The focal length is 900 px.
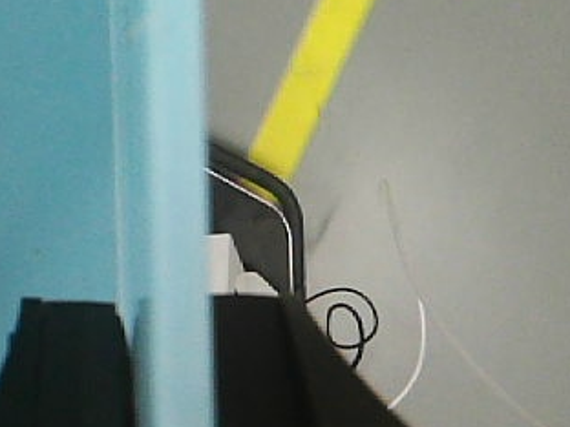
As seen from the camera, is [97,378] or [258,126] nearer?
[97,378]

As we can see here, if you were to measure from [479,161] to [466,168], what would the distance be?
1.7 centimetres

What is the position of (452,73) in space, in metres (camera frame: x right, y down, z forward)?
(0.188, -0.160, 1.049)

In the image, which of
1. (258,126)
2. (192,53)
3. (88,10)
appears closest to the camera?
(192,53)

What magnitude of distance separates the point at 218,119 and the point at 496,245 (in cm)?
34.5

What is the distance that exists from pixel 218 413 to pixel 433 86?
98.3 cm

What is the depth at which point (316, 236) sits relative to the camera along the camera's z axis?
1055 mm

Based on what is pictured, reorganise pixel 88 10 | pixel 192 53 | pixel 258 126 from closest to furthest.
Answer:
pixel 192 53 < pixel 88 10 < pixel 258 126

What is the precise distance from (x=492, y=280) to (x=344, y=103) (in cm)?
25.5

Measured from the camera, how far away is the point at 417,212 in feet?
3.380

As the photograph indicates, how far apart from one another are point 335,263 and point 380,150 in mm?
140

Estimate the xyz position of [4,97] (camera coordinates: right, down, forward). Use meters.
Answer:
(-0.062, -0.026, 0.195)

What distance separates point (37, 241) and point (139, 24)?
0.119 meters

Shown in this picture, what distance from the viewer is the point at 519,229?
1.071 m

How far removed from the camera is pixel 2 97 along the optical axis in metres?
0.194

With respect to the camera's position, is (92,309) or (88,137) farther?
(88,137)

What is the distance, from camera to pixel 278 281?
1.044 metres

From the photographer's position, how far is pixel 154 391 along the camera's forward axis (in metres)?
0.087

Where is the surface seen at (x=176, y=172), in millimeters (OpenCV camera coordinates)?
(-11, -4, 92)

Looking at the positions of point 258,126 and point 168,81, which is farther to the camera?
point 258,126

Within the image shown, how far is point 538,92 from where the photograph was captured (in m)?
1.067

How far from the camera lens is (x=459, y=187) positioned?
1.042 m

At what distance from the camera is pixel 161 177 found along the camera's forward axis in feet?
0.305
